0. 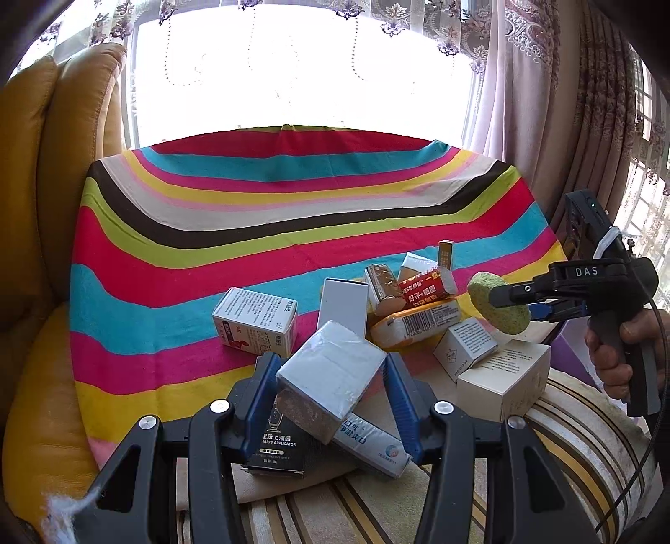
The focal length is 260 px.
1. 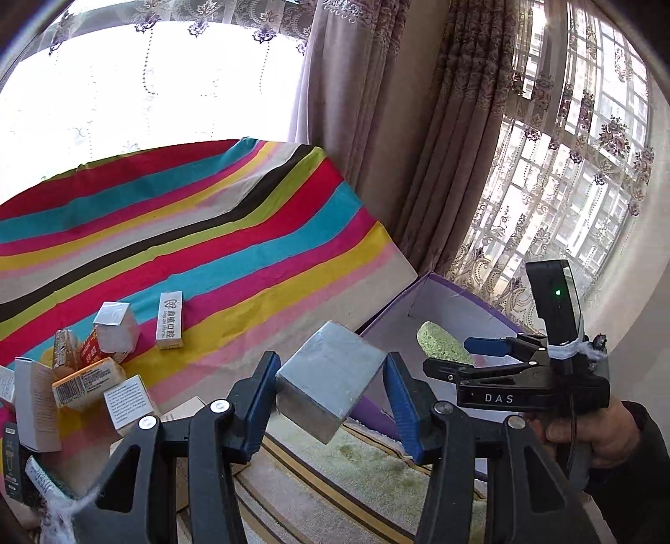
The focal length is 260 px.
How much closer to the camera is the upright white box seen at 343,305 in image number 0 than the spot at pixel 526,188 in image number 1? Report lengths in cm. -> 57.8
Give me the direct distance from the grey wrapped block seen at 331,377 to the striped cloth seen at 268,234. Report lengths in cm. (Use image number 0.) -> 32.6
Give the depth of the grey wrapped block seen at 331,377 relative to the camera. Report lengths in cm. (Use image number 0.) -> 9.9
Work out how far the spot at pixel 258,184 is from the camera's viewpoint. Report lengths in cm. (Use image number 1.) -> 51.7
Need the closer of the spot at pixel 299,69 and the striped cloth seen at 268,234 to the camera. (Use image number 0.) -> striped cloth seen at 268,234
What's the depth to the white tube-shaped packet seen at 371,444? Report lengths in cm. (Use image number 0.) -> 14.0
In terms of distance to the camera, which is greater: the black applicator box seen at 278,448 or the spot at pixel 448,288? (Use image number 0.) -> spot at pixel 448,288
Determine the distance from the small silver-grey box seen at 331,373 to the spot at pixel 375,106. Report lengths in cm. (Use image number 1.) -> 77.0
